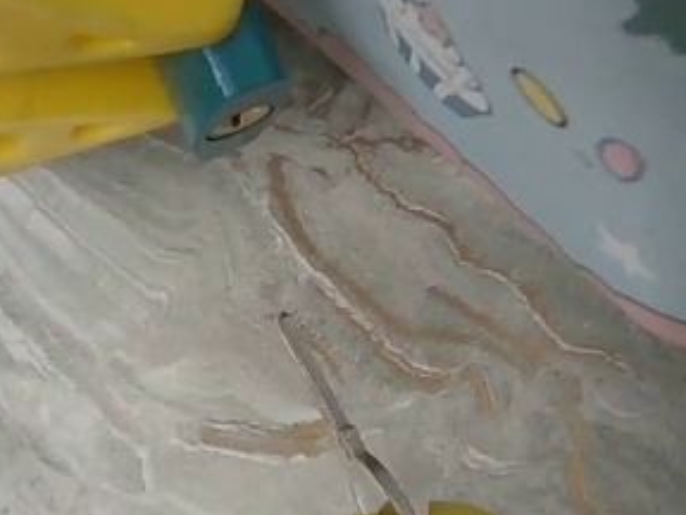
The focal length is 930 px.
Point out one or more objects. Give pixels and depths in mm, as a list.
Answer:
- tiny padlock (227, 87): 101 mm
- key (341, 425): 152 mm

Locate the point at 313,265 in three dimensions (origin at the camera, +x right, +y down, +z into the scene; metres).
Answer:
(-0.005, 0.001, 0.162)

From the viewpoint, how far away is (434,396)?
14.9 cm

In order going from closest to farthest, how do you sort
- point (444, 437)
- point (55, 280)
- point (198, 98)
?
point (198, 98)
point (444, 437)
point (55, 280)

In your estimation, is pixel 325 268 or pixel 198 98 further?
pixel 325 268

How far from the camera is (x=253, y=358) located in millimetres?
161

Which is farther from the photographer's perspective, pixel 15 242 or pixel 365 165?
pixel 15 242

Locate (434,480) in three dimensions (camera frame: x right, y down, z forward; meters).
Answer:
(0.014, 0.034, 0.145)

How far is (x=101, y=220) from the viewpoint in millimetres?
179

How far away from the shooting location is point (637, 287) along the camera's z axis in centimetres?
9.1

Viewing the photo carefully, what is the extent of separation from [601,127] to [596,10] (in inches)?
0.57

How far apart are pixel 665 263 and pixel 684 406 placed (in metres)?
0.060

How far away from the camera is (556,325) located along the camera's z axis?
0.477 ft

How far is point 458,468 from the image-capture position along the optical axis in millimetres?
144

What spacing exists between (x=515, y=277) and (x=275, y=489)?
0.052 m

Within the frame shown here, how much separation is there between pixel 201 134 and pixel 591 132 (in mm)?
51

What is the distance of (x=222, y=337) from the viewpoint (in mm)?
164

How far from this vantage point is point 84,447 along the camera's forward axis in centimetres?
16.7
